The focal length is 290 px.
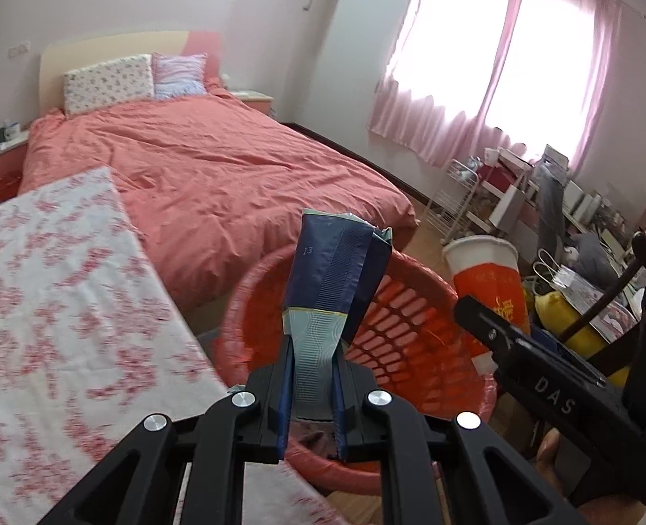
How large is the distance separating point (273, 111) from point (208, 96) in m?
1.15

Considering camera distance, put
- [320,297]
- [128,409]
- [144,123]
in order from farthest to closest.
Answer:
1. [144,123]
2. [128,409]
3. [320,297]

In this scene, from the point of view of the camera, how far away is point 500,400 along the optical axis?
1.03 metres

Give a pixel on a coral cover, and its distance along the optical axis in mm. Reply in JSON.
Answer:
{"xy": [202, 172], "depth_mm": 904}

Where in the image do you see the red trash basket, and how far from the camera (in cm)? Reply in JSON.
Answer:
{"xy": [399, 322], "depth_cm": 38.9}

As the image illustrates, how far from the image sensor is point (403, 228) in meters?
1.24

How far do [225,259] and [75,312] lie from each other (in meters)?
0.48

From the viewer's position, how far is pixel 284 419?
0.07 metres

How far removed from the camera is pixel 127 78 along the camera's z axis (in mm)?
1336

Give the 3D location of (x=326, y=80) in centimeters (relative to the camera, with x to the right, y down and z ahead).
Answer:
(4.6, -188.8, 257.4)

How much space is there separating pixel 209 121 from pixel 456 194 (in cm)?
182.5

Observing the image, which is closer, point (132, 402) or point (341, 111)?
point (132, 402)

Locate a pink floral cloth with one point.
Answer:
[47, 304]

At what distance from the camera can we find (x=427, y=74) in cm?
188.8

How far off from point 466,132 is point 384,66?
982mm

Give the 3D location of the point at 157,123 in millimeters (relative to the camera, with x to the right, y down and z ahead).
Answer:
(-881, -756, 1241)

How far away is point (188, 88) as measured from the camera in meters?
1.69

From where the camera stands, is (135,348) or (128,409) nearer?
(128,409)

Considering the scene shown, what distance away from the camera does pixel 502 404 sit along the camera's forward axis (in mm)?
1018

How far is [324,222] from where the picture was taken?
0.408 ft
